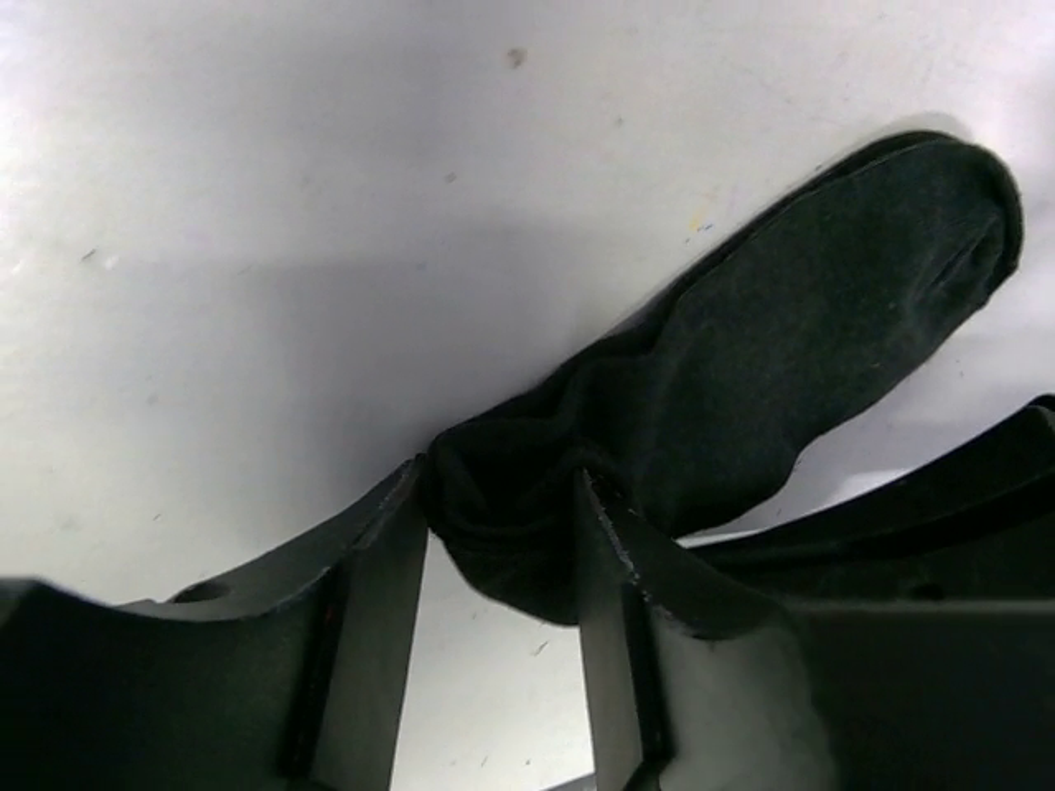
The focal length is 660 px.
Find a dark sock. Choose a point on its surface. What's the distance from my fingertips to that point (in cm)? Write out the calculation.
Where the fingertips would meet: pixel (499, 479), depth ≈ 14.9 cm
Dark sock: pixel (797, 325), depth ≈ 18.0 cm
Forward = object depth − fingertip depth = 18.0 − 14.9 = 3.1 cm
Right of the fingertips ≈ 8.0 cm
Down from the fingertips ≈ -3.8 cm
Distance = √(forward² + right² + down²) = √(3.1² + 8.0² + (-3.8)²) = 9.4 cm
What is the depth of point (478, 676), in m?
0.23
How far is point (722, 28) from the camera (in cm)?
13.2
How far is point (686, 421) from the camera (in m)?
0.18
